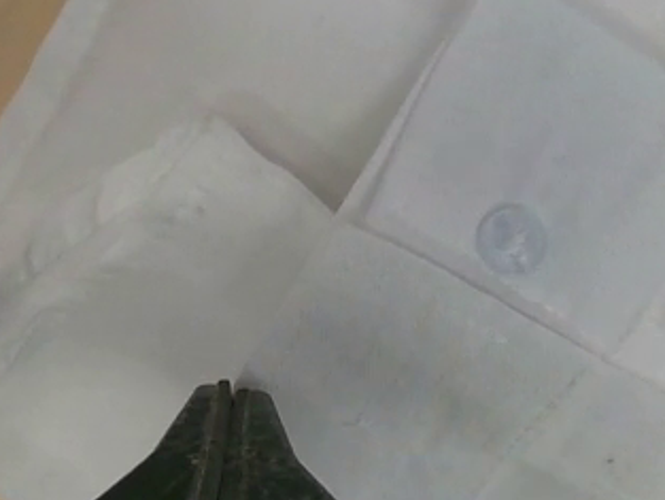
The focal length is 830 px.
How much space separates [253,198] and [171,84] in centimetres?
2.6

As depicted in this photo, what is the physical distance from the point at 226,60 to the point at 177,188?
0.025 m

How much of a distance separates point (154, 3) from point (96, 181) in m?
0.035

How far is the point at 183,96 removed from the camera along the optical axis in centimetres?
15.5

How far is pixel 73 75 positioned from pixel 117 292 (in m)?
0.042

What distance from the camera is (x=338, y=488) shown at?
168 mm

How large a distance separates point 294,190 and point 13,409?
0.077m

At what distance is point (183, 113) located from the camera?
15.6cm

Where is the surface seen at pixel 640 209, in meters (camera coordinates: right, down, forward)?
(0.054, -0.007, 0.152)

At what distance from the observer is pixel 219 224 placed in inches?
6.16

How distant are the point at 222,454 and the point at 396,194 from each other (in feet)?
0.218

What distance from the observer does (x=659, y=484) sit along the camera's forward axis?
0.163 m

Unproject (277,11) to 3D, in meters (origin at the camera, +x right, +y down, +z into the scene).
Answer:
(-0.010, -0.042, 0.151)

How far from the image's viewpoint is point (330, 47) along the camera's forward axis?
0.152 metres

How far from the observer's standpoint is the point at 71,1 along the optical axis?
0.156m

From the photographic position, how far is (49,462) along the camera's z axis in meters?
0.174

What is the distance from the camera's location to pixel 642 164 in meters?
0.151

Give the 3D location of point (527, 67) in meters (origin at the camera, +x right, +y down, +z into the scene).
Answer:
(0.033, -0.031, 0.148)
